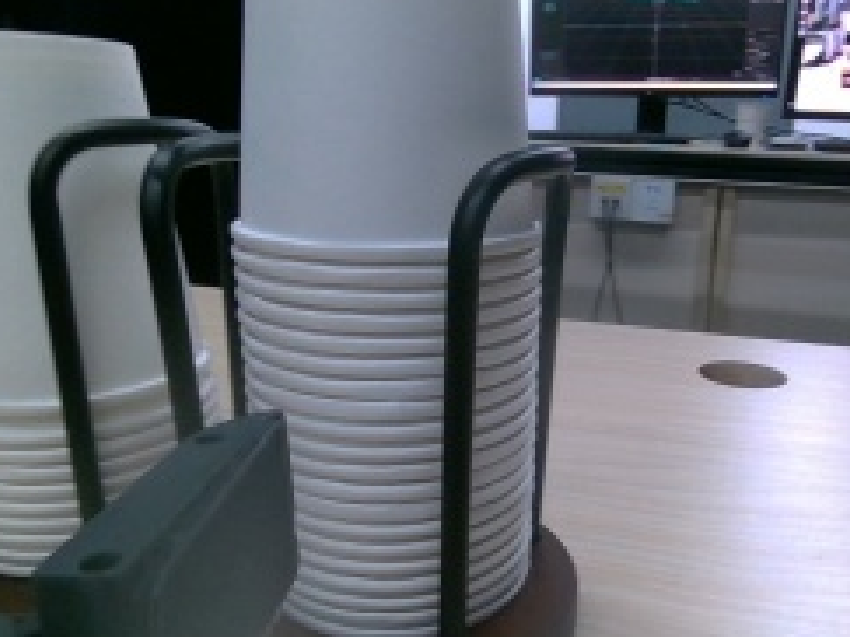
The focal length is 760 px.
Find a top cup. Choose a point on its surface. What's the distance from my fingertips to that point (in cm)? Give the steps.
Where the fingertips would meet: at (587, 445), depth ≈ 11.2 cm
Top cup: at (383, 96), depth ≈ 15.0 cm
Forward = object depth - fingertip depth = 15.0 - 11.2 = 3.8 cm
Right of the fingertips ≈ -3.7 cm
Down from the fingertips ≈ -6.7 cm
Total distance = sqrt(forward^2 + right^2 + down^2) = sqrt(3.8^2 + (-3.7)^2 + (-6.7)^2) = 8.5 cm
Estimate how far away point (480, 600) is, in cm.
19.5
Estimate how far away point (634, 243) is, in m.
1.60
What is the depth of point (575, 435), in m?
0.34
